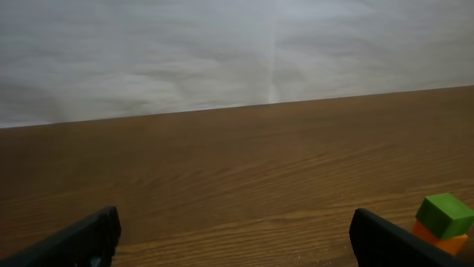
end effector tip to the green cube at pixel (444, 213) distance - 8.7 inches
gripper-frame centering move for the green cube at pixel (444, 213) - 7.1 inches to the right, then 3.2 inches down
